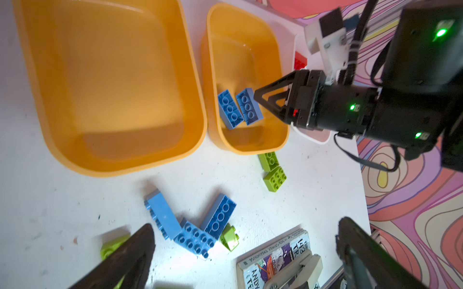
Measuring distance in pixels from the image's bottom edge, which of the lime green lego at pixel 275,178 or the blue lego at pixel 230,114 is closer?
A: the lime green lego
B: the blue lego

A

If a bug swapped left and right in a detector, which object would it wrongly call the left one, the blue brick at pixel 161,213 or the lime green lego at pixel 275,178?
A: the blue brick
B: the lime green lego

B

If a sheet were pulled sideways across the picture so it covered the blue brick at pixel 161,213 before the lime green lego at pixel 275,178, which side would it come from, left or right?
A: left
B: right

A

